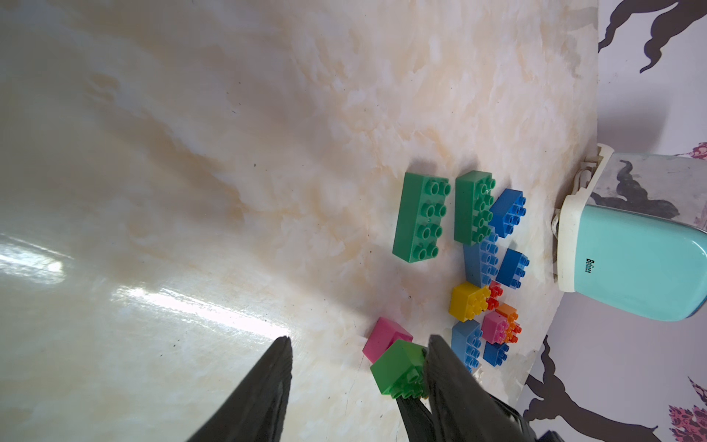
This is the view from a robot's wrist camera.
[request] Which of left or right would make the claim 'the small pink brick seen at x=494, y=326 isn't on the gripper's ___' a lie, judging by the camera view?
[reply] right
[request] Using the usual image convention with the origin at the top-left corner, which has a greater row index: the yellow square brick seen at x=467, y=304 or the green brick seen at x=425, y=190?
[reply] the yellow square brick
[request] Which direction, left or right, do you sweep the small pink brick seen at x=494, y=326 to get it closer to the gripper, as the camera sees it?
[reply] left
[request] If a waterline drawn on the image rose steadily from its bottom edge, which of the small pink brick seen at x=494, y=326 or the lego seen at x=475, y=183 would it reach first?
[reply] the small pink brick
[request] If they were exactly equal in size, which would fill less of the frame: the small pink brick seen at x=494, y=326 or the green brick seen at x=425, y=190?
[reply] the small pink brick
